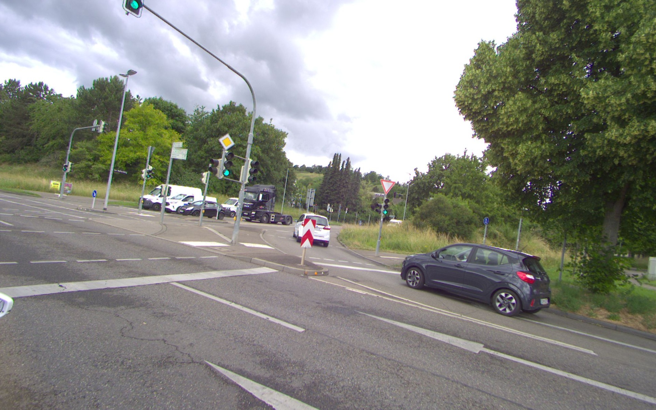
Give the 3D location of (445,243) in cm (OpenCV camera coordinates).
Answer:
(821, 197, 2381)

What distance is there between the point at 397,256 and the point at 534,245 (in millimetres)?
16042

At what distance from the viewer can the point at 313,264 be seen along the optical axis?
968cm

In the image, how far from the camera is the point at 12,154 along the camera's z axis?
5368 cm

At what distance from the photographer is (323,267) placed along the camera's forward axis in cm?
960

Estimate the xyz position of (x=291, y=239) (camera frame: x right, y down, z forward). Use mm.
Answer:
(-2189, 1430, 19548)

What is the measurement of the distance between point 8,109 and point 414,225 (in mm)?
71050

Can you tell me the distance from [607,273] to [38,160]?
238 feet

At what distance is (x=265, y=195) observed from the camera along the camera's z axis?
109 ft

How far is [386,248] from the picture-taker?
21868mm

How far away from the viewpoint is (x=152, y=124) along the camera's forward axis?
48.5 metres

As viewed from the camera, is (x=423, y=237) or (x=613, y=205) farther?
(x=423, y=237)

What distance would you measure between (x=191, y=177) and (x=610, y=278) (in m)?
53.3

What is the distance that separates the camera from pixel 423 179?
44147 mm

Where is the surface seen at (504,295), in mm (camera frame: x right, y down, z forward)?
(3943, 1746, 7579)

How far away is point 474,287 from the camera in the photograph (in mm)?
8090

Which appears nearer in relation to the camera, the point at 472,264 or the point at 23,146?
the point at 472,264

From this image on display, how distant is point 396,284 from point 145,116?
50.6 meters

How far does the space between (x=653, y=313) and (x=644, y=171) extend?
3.97 metres

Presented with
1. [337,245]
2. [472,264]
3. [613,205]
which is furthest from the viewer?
[337,245]

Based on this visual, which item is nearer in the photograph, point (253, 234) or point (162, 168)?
point (253, 234)

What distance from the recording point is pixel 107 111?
50.5 m

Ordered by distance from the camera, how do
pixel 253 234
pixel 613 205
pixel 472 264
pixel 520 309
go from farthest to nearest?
1. pixel 253 234
2. pixel 613 205
3. pixel 472 264
4. pixel 520 309
